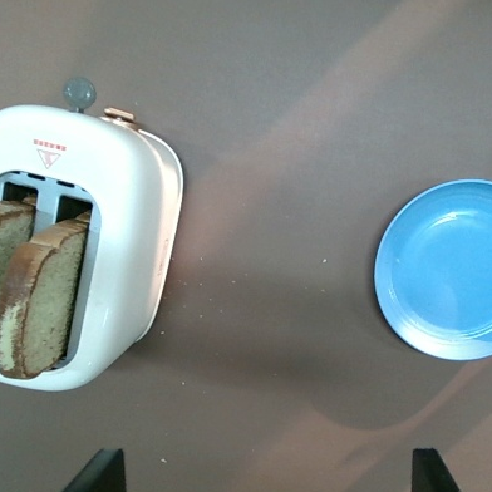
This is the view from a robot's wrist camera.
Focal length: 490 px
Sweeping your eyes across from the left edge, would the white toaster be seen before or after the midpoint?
before
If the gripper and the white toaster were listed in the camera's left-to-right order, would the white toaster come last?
no
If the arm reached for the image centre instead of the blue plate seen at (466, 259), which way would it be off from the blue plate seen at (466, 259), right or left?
left
